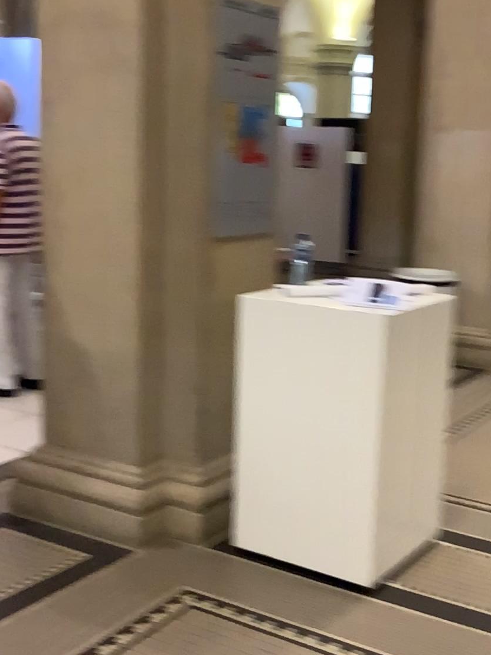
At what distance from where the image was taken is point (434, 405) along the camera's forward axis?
11.3 ft

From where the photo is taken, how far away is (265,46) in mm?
3730

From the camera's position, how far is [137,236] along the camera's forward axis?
358cm

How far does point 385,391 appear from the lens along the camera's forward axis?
3.16 meters

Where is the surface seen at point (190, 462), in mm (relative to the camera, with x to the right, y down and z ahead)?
(-216, 531, 3738)

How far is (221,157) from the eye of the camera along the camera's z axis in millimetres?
3694

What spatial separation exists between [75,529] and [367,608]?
1251 millimetres

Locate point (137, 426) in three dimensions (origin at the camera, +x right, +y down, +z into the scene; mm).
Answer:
(-420, 387, 3707)

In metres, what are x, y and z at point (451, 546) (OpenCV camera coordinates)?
(0.81, 0.87, 3.69)

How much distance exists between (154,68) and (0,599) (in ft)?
6.41

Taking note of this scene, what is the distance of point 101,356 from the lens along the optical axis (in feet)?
12.3

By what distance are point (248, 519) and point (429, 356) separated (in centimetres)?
92

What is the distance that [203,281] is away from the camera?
12.0 feet

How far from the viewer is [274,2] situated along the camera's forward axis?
3748 mm

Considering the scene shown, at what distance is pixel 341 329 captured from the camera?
10.5 feet
